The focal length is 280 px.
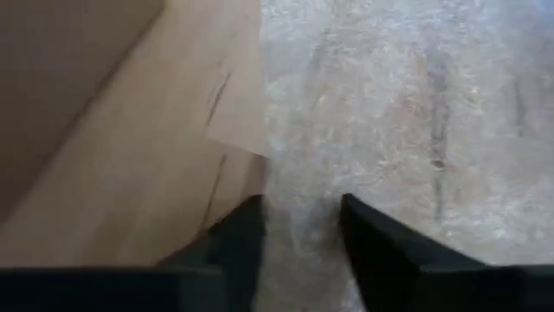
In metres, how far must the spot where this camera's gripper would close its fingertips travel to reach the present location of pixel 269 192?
0.01

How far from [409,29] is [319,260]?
11.8 cm

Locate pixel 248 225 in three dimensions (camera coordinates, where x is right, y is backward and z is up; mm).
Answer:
(-9, -78, -19)

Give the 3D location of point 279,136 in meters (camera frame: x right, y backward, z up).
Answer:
(0.000, -0.119, 0.009)

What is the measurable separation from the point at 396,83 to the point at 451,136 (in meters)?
0.03

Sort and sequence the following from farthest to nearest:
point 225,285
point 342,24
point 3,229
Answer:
point 342,24 > point 3,229 > point 225,285

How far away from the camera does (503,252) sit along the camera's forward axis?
4.03 inches

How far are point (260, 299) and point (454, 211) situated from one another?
0.08 metres

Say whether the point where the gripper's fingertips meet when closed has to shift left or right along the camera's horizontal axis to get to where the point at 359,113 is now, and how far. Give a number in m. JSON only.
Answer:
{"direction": "right", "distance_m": 0.025}

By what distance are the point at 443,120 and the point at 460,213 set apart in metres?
0.04

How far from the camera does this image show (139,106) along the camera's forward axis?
120 millimetres

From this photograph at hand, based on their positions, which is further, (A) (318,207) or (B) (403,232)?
(A) (318,207)

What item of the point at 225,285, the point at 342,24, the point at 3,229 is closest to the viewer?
the point at 225,285

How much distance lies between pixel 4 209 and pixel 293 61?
4.94 inches

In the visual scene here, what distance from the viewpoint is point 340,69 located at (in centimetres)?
13.1

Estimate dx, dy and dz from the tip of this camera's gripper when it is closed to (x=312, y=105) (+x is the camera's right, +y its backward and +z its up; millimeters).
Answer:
(5, -14, 43)

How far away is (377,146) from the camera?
116 mm

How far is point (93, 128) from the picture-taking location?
0.12 m

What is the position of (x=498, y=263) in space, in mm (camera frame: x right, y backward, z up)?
(80, -101, -38)

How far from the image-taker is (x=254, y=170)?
0.376ft

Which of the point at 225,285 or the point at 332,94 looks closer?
the point at 225,285

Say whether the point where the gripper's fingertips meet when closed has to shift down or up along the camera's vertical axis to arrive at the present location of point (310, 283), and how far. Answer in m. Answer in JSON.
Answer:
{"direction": "down", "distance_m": 0.024}

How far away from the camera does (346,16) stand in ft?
0.45

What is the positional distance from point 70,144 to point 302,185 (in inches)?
3.71

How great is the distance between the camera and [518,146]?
0.12 meters

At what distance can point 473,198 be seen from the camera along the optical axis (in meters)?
0.11

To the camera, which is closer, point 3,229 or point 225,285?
point 225,285
